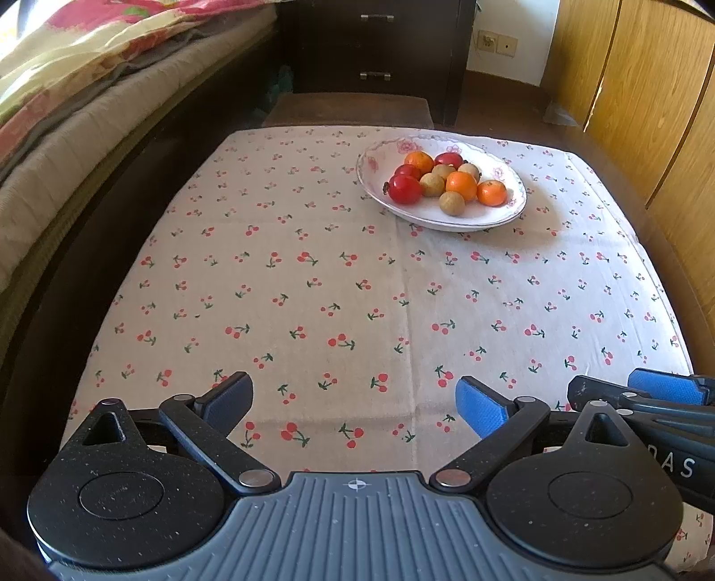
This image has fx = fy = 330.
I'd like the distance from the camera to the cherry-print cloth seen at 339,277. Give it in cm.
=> About 28.1 cm.
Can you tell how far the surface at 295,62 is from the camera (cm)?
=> About 80.4 cm.
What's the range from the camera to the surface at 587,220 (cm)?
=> About 33.4 cm.
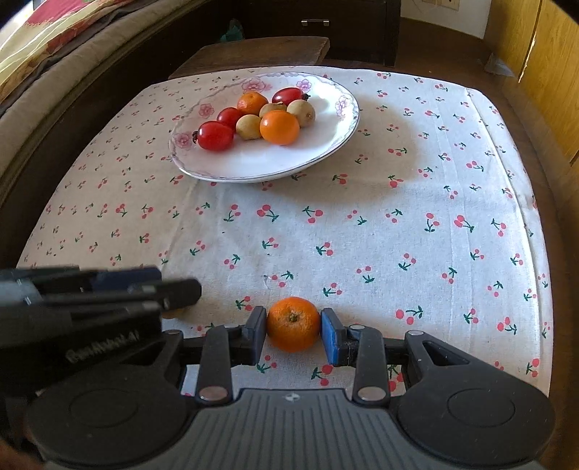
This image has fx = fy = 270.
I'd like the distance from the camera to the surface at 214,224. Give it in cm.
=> About 21.5 cm.
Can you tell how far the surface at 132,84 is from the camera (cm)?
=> About 40.0 cm.
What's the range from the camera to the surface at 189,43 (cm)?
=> About 51.8 cm.
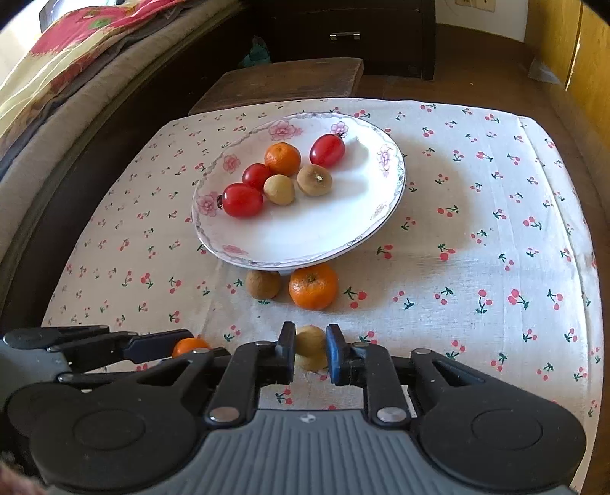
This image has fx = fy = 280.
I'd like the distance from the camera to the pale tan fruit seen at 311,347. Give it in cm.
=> About 13.1 cm.
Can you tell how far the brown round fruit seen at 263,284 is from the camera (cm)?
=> About 19.7 cm.
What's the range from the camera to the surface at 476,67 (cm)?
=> About 72.7 cm.
